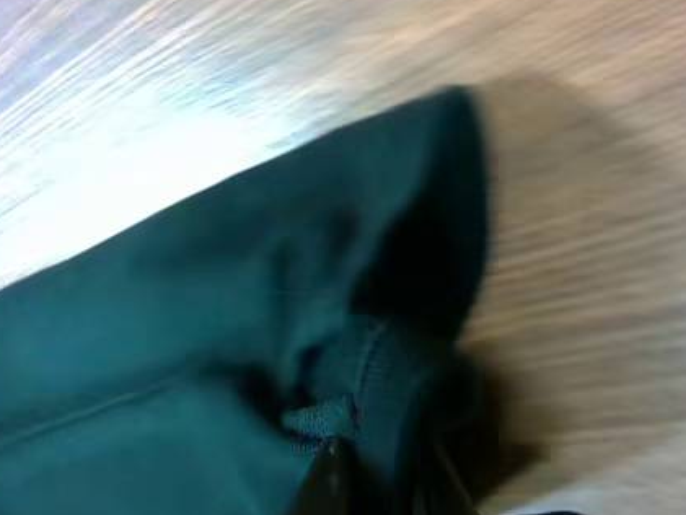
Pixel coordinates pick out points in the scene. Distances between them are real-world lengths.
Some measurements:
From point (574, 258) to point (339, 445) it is 3.4 inches.
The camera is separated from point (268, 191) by 7.0 inches.
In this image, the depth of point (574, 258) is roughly 5.3 inches.
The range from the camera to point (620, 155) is 5.0 inches.
